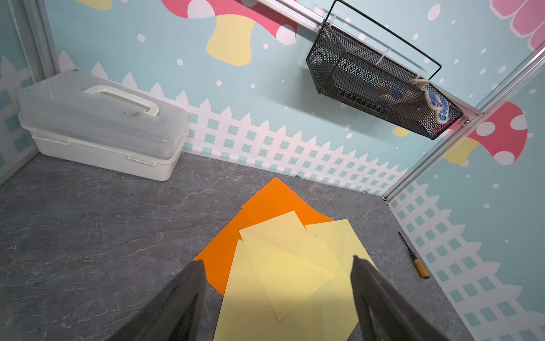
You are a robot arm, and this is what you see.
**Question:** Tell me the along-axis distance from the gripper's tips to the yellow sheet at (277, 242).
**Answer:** 29.3 cm.

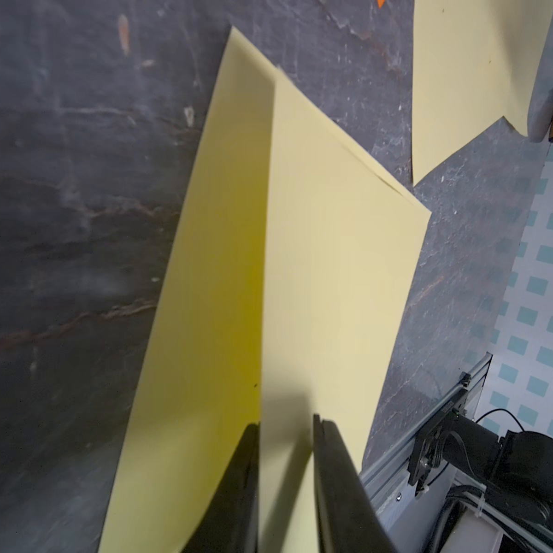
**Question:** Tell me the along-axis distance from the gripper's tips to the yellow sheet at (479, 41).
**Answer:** 19.8 cm.

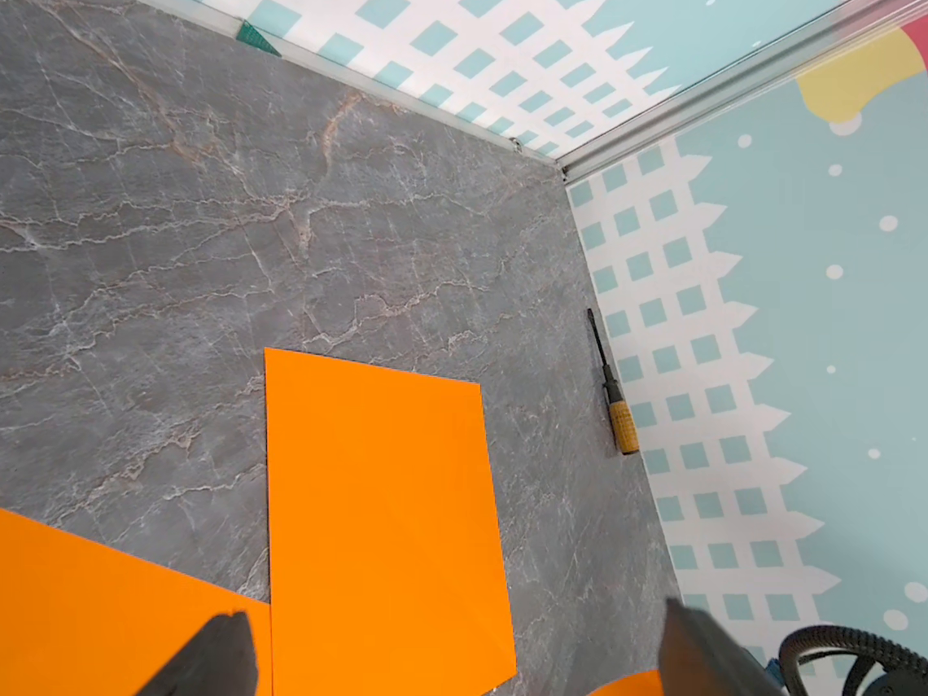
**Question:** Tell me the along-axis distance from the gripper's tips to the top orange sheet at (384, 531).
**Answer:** 17.2 cm.

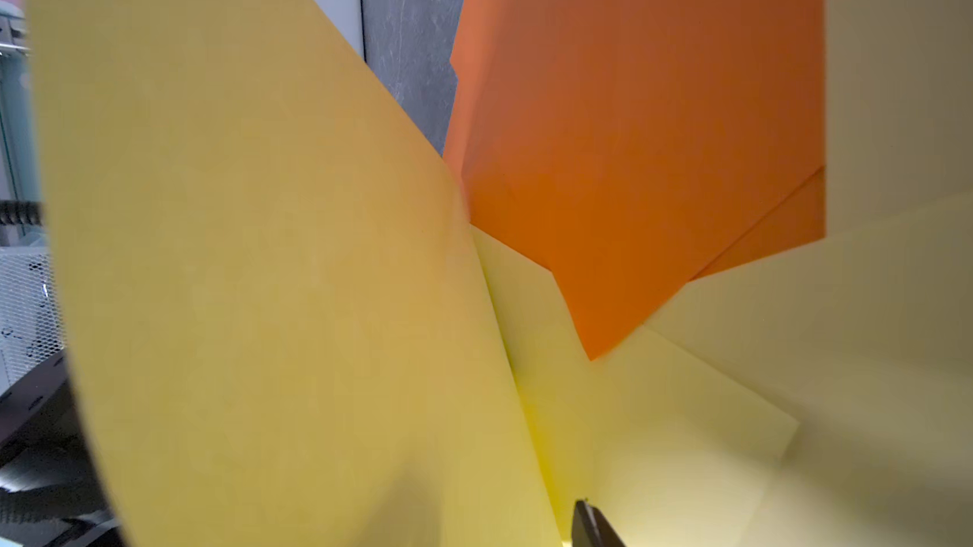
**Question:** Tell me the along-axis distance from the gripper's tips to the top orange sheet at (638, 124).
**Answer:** 7.2 cm.

